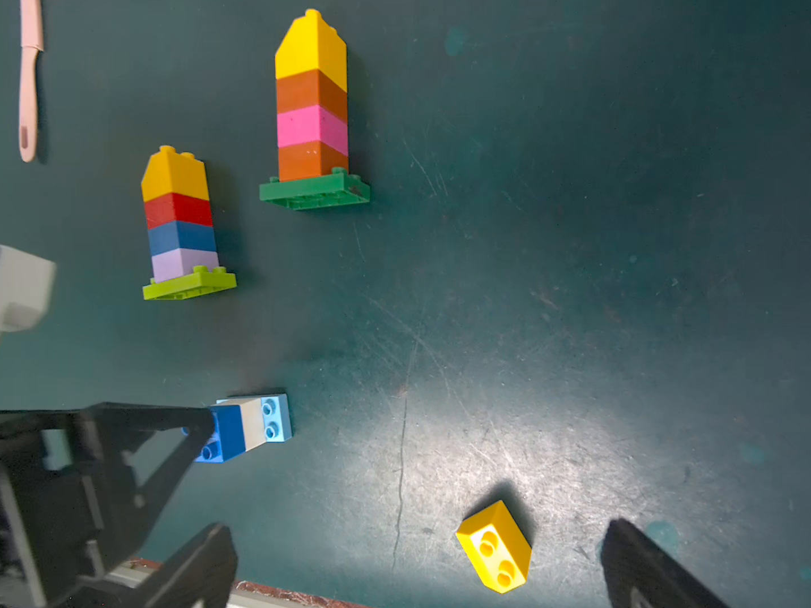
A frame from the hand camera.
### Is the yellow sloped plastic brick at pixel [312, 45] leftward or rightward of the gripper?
left

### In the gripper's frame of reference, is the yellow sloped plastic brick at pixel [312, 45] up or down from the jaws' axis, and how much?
12.8 centimeters up

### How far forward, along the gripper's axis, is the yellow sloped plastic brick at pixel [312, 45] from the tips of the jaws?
about 20.9 centimeters

